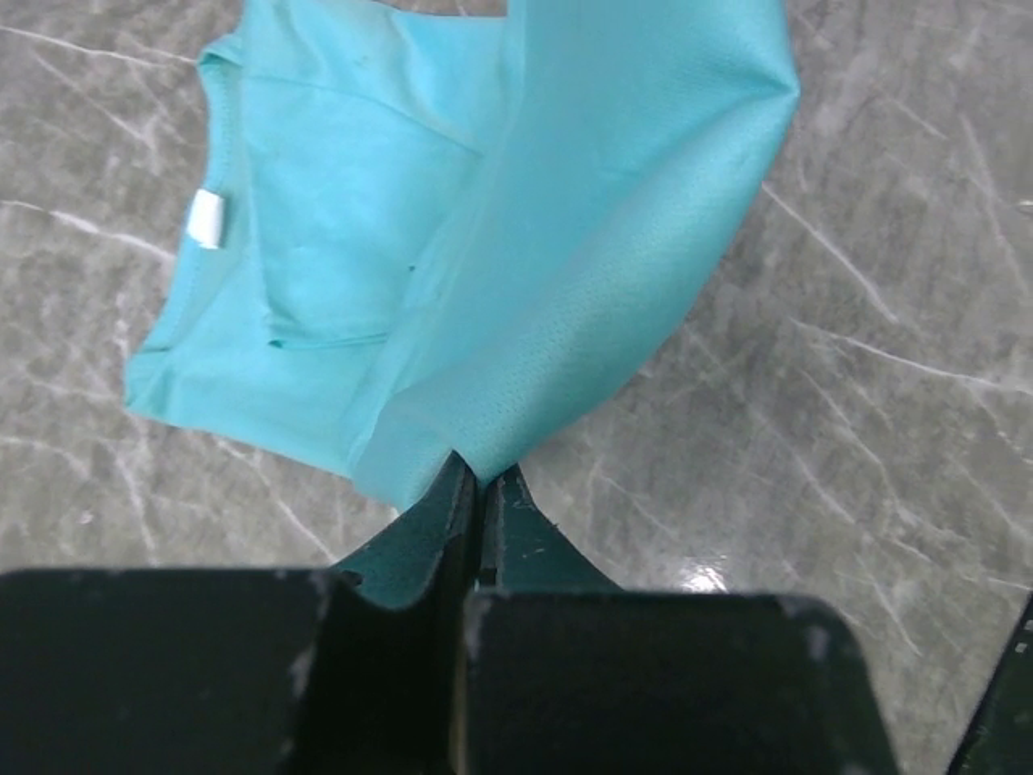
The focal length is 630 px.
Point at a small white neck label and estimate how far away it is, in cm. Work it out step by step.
Position in the image: (210, 205)
Opposite edges: (201, 246), (210, 192)
Span in pixels = √((210 − 201)² + (246 − 192)²) = 55 px
Real span ≈ 2.9 cm
Depth = focal length × real span / span in pixels = 630 × 2.9 / 55 = 33.2 cm
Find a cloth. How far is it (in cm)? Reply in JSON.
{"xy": [565, 128], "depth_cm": 18.6}
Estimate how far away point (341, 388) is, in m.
0.323
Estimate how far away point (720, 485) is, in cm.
30.1
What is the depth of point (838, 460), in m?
0.297
